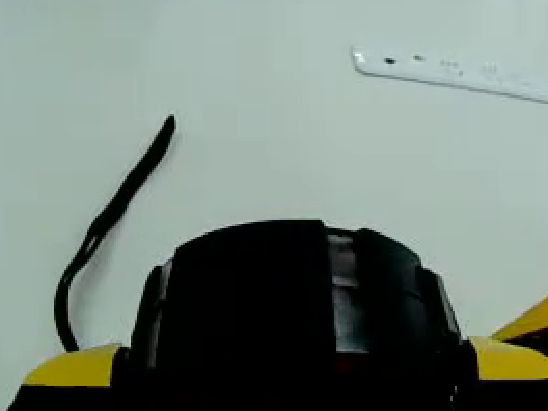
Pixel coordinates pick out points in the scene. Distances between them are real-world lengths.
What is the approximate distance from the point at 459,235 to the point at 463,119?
4.78 inches

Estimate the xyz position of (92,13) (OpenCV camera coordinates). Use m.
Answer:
(-0.177, -0.174, 0.365)

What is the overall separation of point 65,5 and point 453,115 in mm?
377

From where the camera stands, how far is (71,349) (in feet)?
0.485

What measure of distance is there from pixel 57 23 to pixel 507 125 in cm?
39.6

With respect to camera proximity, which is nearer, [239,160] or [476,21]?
[239,160]

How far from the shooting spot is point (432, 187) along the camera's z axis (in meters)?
0.243

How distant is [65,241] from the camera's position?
19.1 cm

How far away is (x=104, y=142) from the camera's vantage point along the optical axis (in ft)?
0.794

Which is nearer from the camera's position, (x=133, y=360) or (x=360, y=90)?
(x=133, y=360)

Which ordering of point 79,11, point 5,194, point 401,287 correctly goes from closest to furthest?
point 401,287 < point 5,194 < point 79,11

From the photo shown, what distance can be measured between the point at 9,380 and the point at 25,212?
0.293 feet

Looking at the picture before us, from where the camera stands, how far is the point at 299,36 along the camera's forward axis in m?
0.365

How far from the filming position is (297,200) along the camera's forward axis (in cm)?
22.7

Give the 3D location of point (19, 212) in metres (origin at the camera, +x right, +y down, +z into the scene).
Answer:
(-0.129, 0.009, 0.198)

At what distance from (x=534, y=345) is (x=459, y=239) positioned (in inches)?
3.24

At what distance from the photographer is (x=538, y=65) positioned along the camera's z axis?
39.7 centimetres

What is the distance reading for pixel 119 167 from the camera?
230 mm

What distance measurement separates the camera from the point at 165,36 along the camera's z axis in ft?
1.116

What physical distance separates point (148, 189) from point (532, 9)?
66.4 cm

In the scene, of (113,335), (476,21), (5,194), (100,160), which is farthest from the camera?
(476,21)

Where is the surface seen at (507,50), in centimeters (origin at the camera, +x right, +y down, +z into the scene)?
(25.6, -16.3, 41.3)

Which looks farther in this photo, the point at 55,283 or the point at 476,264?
the point at 476,264
